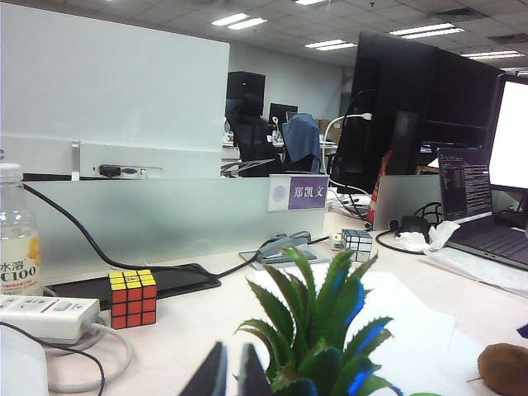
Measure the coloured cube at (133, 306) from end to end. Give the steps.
Real span ≈ 7.6 cm
Endpoints: (132, 271), (134, 326)
Span in pixels = sqrt((134 - 132)^2 + (326 - 271)^2) = 55 px
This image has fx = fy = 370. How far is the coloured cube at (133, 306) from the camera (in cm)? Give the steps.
Depth = focal length * real span / span in pixels = 370 * 7.6 / 55 = 51.1 cm
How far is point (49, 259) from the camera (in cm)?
63.2
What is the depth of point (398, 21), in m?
5.415
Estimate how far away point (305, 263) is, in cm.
20.6
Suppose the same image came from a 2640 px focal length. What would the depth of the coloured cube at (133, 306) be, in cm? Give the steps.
Depth = focal length * real span / span in pixels = 2640 * 7.6 / 55 = 364.8 cm
